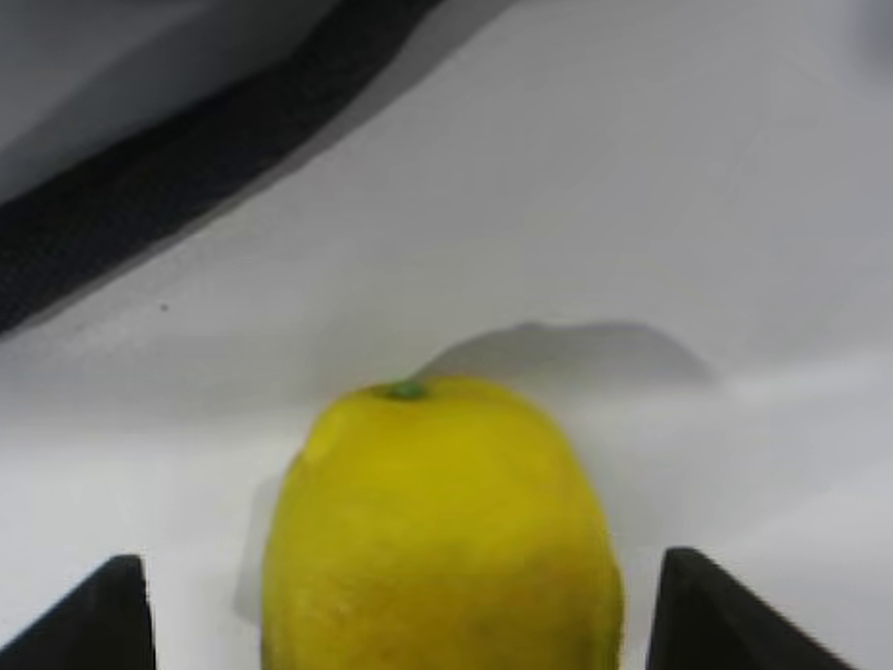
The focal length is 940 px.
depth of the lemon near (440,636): 0.11 m
